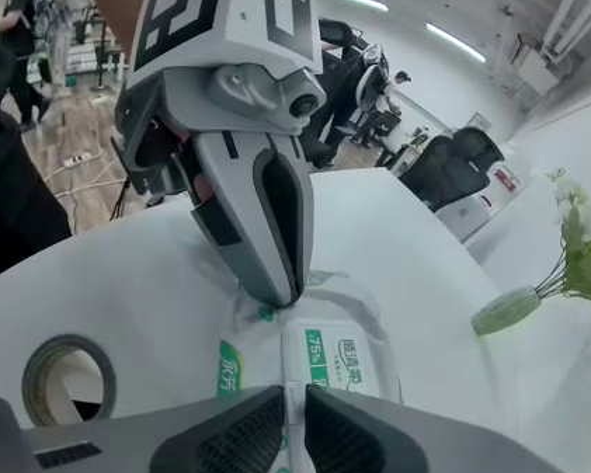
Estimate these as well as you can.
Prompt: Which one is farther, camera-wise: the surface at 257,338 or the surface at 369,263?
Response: The surface at 369,263.

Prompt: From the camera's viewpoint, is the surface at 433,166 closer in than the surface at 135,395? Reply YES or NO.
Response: NO.

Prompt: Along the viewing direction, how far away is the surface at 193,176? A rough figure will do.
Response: Approximately 0.10 meters.

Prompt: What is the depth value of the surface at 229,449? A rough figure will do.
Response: Approximately 0.04 meters.

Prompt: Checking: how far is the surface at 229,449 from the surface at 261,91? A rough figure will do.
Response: Approximately 0.15 meters.

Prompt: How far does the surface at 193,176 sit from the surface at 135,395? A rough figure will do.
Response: Approximately 0.13 meters.

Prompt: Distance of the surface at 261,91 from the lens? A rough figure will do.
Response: Approximately 0.10 meters.

